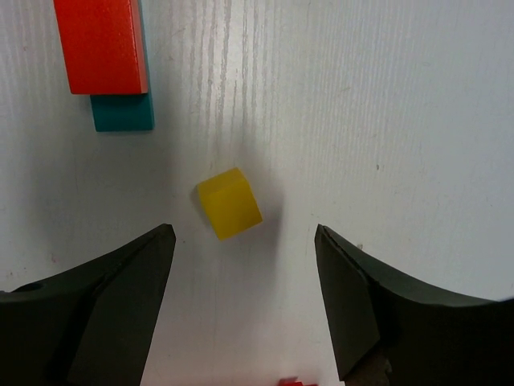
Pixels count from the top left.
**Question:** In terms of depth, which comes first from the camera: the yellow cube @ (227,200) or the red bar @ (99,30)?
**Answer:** the red bar

